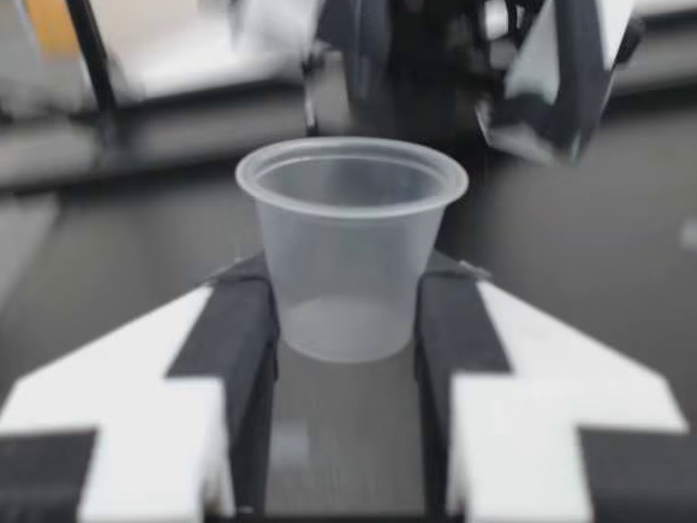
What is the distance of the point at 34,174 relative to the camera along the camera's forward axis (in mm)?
700

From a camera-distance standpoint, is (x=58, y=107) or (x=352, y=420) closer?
(x=352, y=420)

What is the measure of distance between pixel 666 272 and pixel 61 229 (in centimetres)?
46.2

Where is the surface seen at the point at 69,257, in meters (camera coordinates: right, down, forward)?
(-0.214, -0.003, 0.583)

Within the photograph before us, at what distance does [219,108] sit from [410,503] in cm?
58.1

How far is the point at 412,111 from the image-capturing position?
0.65 metres

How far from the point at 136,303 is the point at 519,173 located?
0.29 meters

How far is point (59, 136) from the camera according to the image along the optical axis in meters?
0.84

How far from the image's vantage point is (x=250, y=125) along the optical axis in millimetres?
755

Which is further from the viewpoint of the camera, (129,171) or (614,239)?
(129,171)

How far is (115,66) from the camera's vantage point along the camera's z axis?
2.684ft

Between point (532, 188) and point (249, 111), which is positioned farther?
point (249, 111)

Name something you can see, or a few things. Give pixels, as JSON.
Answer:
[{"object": "cup", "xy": [350, 244]}]

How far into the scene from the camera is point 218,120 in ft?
2.56

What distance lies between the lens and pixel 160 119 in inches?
32.07

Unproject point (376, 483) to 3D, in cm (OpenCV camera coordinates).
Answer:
(1.2, 9.8, 33.5)

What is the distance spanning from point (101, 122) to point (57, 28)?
128.66 inches

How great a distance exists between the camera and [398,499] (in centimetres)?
32.6
